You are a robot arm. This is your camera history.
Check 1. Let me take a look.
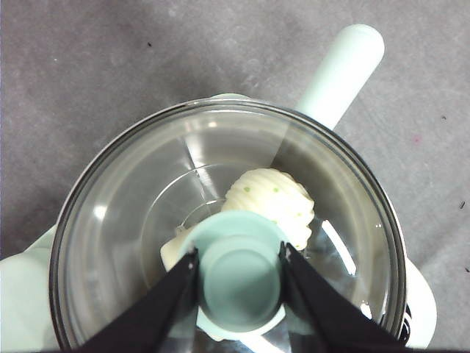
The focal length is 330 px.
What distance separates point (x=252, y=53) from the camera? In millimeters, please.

325mm.

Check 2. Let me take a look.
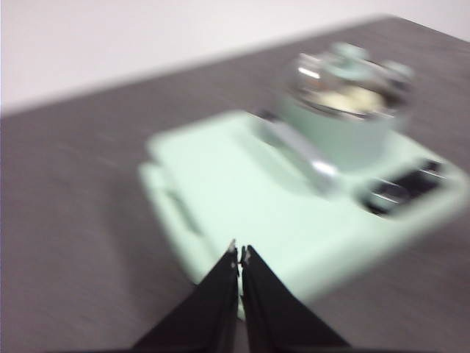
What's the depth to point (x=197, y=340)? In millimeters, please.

69mm.

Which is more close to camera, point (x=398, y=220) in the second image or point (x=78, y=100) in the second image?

Point (x=398, y=220) in the second image.

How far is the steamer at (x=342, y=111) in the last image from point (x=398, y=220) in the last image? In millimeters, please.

139mm.

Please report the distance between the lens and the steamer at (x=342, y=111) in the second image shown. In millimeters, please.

388mm.

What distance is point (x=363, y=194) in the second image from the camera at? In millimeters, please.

402mm.

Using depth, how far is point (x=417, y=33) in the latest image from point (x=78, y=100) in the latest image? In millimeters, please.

901mm.

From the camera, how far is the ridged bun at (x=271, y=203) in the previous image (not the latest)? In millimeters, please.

193mm.

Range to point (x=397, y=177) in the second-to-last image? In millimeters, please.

324mm.

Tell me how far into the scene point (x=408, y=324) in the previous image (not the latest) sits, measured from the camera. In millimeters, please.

241mm.

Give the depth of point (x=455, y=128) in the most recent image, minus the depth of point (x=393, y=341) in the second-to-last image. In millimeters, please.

533mm.

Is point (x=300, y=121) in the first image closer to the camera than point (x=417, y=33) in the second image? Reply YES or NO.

YES.

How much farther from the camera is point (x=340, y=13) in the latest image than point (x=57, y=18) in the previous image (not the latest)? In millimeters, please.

663mm.

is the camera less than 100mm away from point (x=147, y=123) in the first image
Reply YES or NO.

NO.

